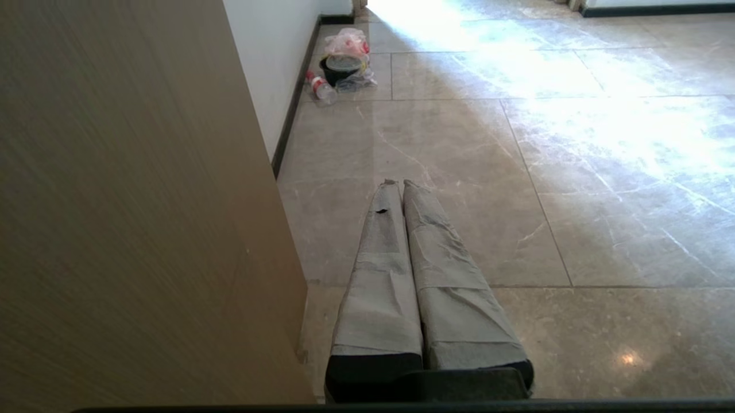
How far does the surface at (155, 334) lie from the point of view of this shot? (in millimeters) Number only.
232
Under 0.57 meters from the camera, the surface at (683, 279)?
no
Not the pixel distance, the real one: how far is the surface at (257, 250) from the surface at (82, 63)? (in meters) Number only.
0.371
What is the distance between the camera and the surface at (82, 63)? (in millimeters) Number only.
180
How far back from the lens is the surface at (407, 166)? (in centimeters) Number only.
116.3
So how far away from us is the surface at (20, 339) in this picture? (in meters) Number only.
0.147
